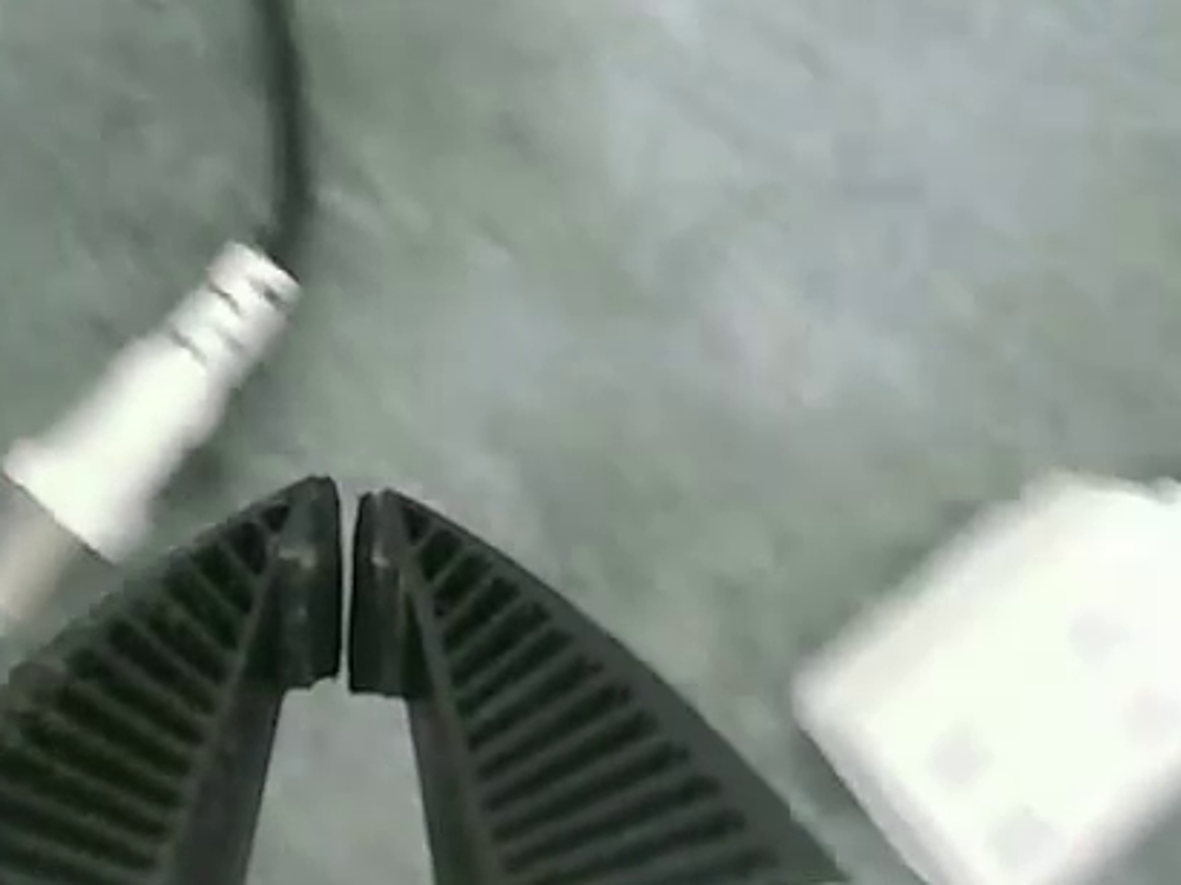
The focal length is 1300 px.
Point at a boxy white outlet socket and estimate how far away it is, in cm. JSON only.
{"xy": [1044, 696], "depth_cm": 15.8}
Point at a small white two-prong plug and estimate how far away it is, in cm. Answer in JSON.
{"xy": [124, 432], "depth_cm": 16.8}
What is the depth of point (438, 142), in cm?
17.8
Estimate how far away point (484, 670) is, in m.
0.102
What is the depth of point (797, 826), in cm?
8.7
